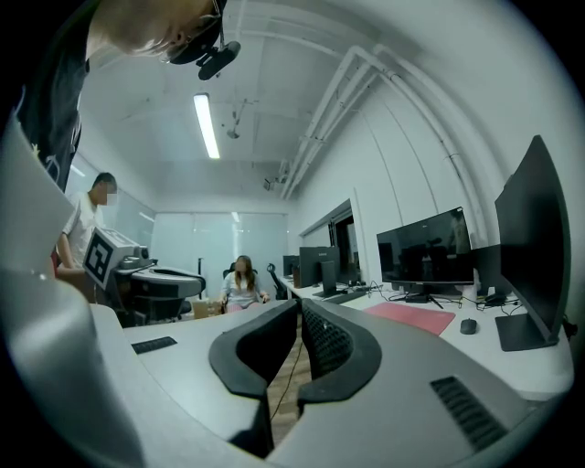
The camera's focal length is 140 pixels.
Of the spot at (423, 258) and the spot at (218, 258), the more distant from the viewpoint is the spot at (218, 258).
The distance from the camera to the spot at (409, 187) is 87.3 cm.
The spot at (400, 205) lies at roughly 96.2 cm from the camera.
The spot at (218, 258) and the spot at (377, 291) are 322.1 cm apart.
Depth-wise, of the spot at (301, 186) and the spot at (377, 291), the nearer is the spot at (377, 291).
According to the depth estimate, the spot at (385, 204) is 111.6 cm from the camera.
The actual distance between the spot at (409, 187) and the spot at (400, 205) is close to 15.5 cm.
